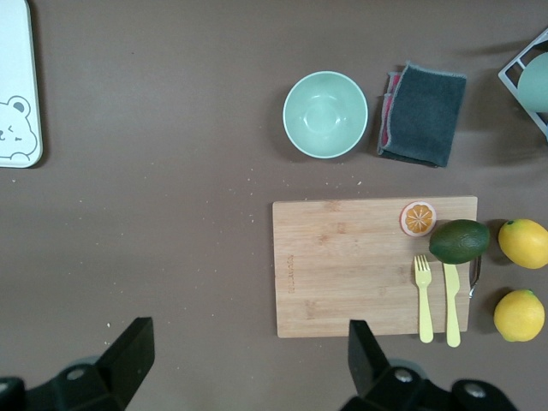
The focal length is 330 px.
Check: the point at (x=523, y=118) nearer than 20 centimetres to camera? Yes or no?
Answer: no
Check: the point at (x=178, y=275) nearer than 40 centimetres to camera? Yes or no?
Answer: no
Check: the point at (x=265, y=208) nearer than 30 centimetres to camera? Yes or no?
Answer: no
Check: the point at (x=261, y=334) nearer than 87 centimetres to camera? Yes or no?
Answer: yes
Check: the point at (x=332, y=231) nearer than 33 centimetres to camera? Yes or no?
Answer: no
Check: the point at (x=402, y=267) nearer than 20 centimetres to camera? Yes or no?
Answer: no
